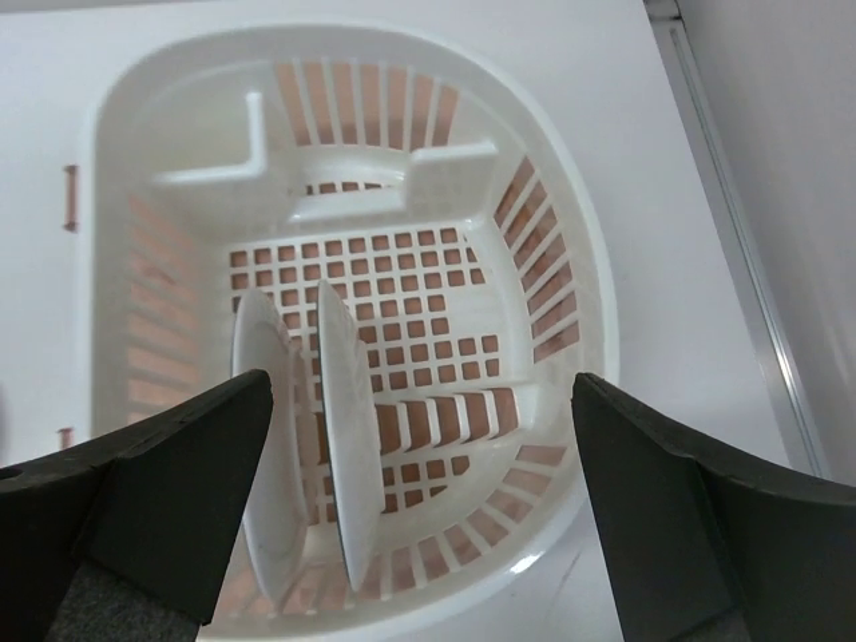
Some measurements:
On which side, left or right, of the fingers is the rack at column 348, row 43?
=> Left
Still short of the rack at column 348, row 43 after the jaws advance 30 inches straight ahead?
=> No
